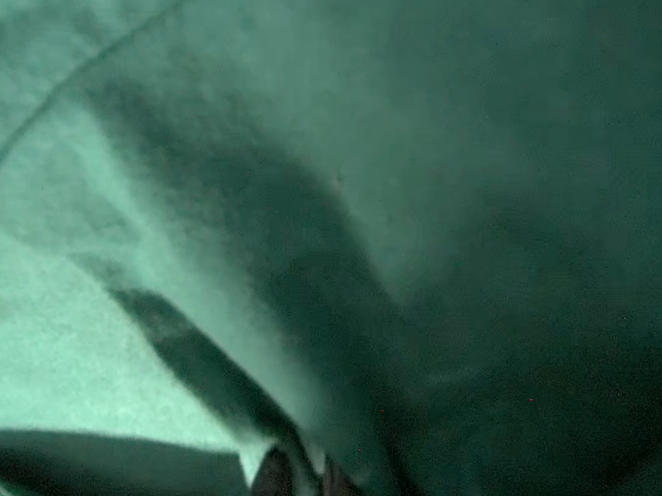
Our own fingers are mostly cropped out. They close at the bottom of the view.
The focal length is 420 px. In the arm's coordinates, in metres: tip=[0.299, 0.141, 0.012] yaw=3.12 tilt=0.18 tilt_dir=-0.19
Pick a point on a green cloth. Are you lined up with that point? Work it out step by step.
Green cloth: at (435, 175)
Spot straight below the gripper: (304, 471)
Error right in the picture ≈ 0.021 m
Error up in the picture ≈ 0.064 m
Picture right, in the arm's axes = (cos(yaw), sin(yaw)) = (cos(3.12), sin(3.12)) = (-1.000, 0.022)
Picture up, in the arm's axes = (-sin(yaw), cos(yaw)) = (-0.022, -1.000)
Move = error right × picture right + error up × picture up = 0.021 × (-1.000, 0.022) + 0.064 × (-0.022, -1.000) = (-0.022, -0.064) m
Target = tip + move = (0.299, 0.141) + (-0.022, -0.064) = (0.277, 0.077) m
Length of the move = √((-0.022)² + (-0.064)²) = 0.068 m
Lined up (within 0.02 m)? 0.068 ≥ 0.02, so no
